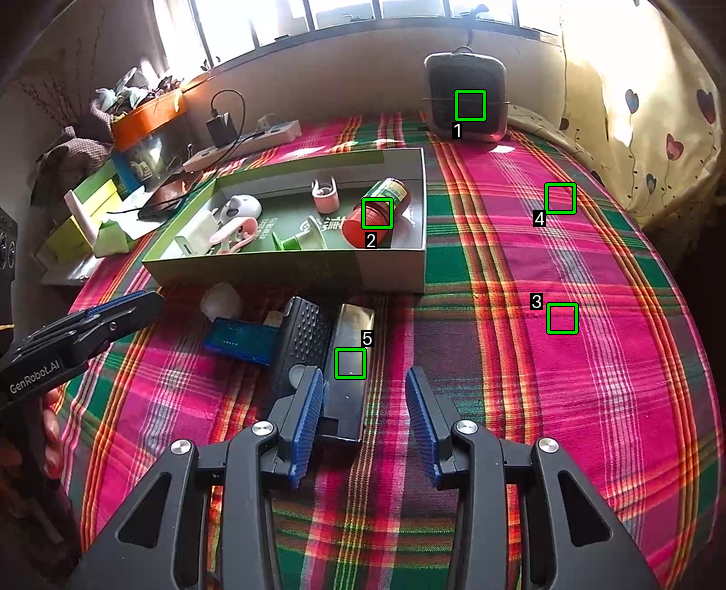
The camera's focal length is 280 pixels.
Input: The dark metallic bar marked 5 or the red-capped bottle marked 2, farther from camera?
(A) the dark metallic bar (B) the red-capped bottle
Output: B
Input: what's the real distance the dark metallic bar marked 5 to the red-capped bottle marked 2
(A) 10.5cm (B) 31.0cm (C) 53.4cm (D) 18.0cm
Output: A
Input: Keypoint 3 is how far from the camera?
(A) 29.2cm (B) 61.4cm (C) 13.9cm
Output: C
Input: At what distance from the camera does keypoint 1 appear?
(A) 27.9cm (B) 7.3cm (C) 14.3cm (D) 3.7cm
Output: A
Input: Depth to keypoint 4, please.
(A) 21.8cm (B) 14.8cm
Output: A
